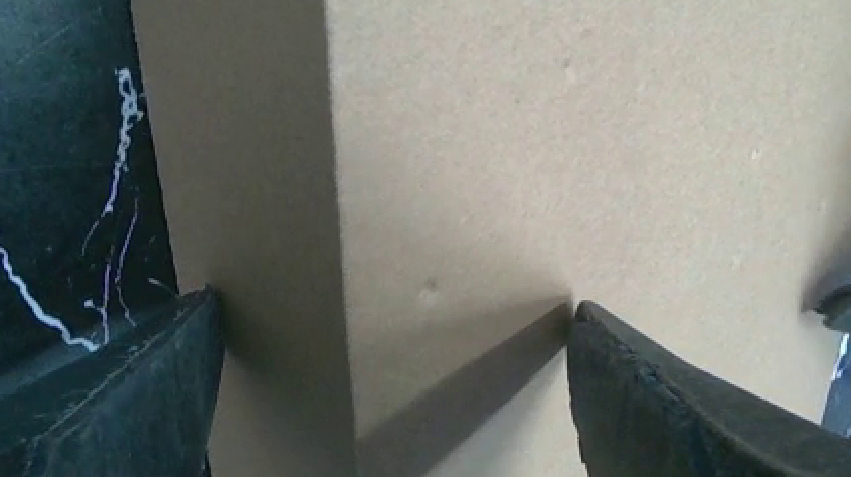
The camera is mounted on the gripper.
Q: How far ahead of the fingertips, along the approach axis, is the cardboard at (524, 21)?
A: Approx. 11 mm.
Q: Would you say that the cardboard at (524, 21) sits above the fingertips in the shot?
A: Yes.
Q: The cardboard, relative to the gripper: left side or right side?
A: Right, judging by the image.
